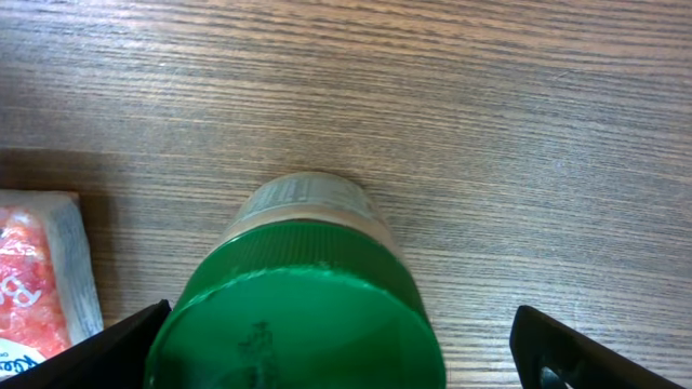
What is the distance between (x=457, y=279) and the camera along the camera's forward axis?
0.17 meters

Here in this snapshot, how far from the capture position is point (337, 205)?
0.349 ft

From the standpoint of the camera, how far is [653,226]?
162mm

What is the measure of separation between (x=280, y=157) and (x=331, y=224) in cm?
6.4

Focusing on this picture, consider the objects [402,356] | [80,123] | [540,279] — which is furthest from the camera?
[540,279]

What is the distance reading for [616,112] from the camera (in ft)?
0.48

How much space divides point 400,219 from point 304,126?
0.06m

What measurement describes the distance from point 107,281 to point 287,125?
0.356 ft

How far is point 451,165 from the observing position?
14.9 centimetres

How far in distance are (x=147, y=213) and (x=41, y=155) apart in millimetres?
46

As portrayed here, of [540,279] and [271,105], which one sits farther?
[540,279]

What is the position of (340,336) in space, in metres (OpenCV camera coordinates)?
(-0.001, 0.029, 0.071)

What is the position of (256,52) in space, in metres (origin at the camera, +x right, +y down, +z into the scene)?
(-0.033, -0.054, 0.133)

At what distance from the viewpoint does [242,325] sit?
0.07 meters

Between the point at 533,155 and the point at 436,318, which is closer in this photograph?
the point at 533,155

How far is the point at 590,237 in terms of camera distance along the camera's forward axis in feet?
0.53

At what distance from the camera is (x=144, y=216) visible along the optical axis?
0.490 ft

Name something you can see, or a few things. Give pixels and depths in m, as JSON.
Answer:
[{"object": "green-lidded jar", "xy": [297, 292], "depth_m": 0.068}]
